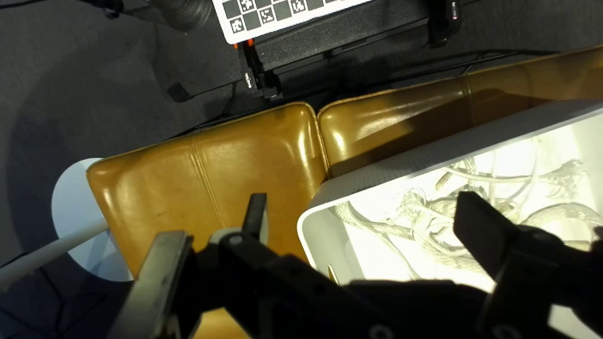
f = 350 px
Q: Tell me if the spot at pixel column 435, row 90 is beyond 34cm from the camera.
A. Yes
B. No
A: A.
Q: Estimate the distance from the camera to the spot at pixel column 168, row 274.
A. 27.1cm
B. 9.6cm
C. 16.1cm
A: B.
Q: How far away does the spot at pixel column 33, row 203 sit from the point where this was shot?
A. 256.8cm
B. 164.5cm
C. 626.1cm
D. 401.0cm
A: B.
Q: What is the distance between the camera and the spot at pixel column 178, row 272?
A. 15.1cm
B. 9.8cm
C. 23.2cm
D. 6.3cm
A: B.
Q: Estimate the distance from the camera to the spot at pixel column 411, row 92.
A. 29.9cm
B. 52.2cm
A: B.
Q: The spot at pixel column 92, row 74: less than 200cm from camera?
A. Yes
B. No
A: A.
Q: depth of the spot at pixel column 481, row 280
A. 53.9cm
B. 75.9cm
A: A.
